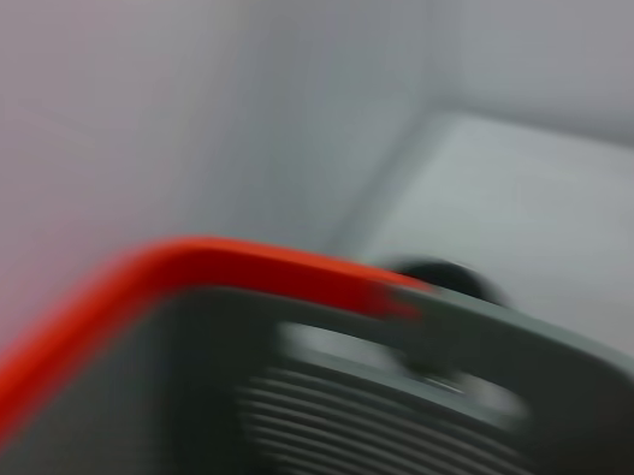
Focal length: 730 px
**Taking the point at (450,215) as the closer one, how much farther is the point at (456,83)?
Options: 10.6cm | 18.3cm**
10.6cm

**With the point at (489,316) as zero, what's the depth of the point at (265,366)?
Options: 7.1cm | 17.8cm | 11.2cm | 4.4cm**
7.1cm

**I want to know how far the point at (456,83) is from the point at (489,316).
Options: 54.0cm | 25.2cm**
54.0cm

